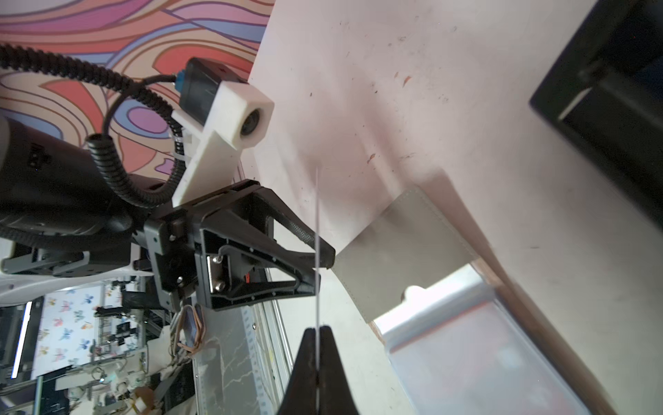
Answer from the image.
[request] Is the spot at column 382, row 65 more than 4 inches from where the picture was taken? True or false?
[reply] True.
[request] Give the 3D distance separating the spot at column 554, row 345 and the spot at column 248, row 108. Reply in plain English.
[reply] About 8 inches, straight-line.
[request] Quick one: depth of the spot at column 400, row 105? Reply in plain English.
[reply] The depth is 8 inches.
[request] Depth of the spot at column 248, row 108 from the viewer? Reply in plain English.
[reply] Looks like 5 inches.
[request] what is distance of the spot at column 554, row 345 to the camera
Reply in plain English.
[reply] Approximately 5 inches.
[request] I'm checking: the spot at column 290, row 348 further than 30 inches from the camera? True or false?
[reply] False.
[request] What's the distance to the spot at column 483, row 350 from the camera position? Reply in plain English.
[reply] Roughly 5 inches from the viewpoint.
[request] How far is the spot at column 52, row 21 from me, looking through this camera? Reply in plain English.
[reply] It's about 14 inches away.
